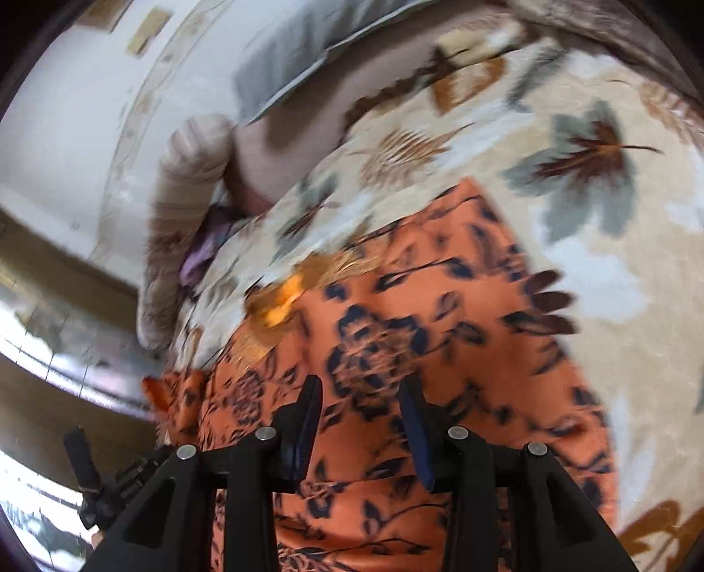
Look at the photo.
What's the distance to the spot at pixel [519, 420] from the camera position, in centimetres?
10.9cm
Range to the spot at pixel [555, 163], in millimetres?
148mm
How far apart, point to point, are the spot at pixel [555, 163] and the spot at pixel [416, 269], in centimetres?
15.2cm
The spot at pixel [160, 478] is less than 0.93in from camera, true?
no
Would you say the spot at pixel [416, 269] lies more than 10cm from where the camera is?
yes
